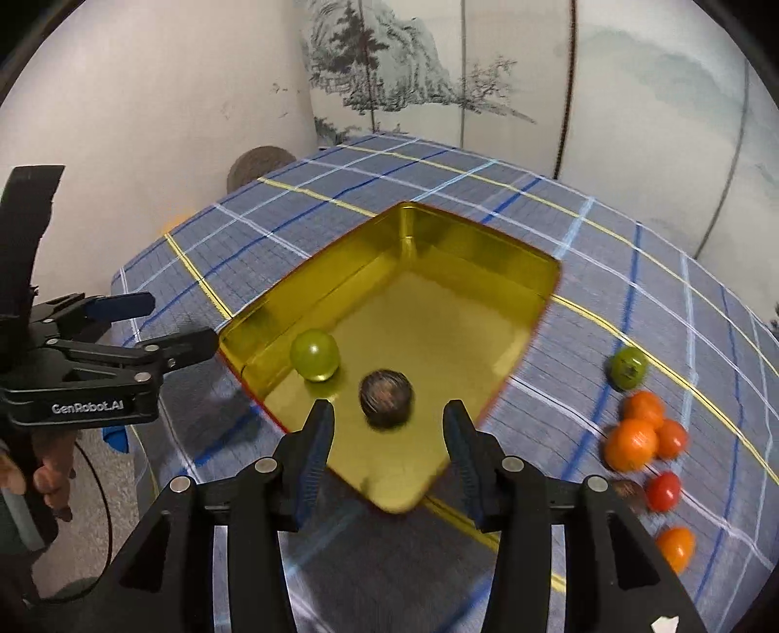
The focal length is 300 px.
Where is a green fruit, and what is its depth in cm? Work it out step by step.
Location: (314, 354)
Endpoints: (310, 330), (319, 383)
Size in the image = √((319 - 310)² + (383 - 330)²) = 54 px
Actual size ≈ 3.8 cm
Depth = focal length × actual size / size in the image = 300 × 3.8 / 54 = 21.1 cm
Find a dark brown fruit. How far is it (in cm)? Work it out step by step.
Location: (386, 399)
Endpoints: (360, 404), (413, 394)
Size in the image = √((413 - 360)² + (404 - 394)²) = 54 px
Actual size ≈ 3.5 cm
Depth = focal length × actual size / size in the image = 300 × 3.5 / 54 = 19.4 cm
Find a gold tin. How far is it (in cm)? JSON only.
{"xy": [438, 311], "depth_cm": 25.7}
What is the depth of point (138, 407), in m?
0.081
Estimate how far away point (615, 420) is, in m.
0.177
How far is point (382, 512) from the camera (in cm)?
15.8
